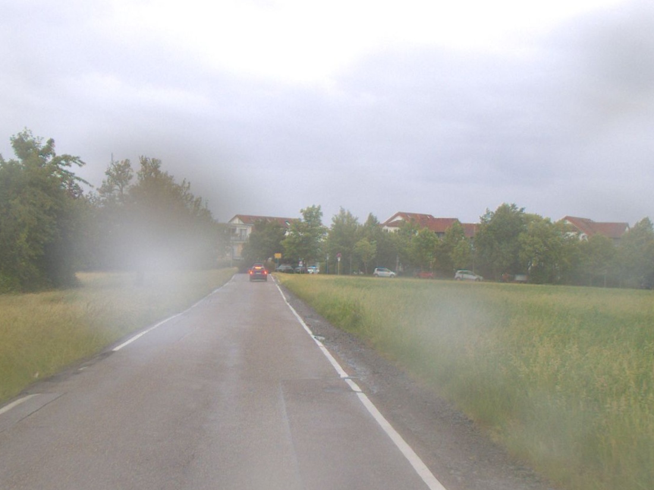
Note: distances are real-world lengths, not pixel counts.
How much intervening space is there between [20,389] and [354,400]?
4592 mm

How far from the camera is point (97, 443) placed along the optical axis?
334 inches

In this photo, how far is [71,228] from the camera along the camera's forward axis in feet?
162

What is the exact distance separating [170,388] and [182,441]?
3.81 m

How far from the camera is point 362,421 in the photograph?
34.0 feet

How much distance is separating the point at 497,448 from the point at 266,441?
2167 mm

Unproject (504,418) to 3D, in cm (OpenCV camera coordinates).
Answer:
(183, 171, 996)

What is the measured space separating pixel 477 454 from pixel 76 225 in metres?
43.7

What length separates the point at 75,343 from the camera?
18.1 m

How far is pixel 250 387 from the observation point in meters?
12.9

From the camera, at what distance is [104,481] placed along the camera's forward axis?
691cm

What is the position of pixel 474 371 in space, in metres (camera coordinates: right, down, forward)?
(1.80, 1.49, 11.88)

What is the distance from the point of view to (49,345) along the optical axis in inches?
582

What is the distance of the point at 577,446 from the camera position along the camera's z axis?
8359 millimetres

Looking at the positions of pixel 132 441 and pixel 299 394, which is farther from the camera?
pixel 299 394

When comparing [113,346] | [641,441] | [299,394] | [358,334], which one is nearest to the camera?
[641,441]

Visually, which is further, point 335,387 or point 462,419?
point 335,387

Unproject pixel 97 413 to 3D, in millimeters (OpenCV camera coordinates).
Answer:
(-2533, 1765, 10431)

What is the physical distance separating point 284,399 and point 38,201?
1476 inches

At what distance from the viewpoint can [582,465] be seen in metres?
7.53

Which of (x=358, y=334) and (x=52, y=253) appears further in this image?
(x=52, y=253)

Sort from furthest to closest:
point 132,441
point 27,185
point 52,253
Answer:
1. point 52,253
2. point 27,185
3. point 132,441

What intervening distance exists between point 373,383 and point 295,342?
763 centimetres
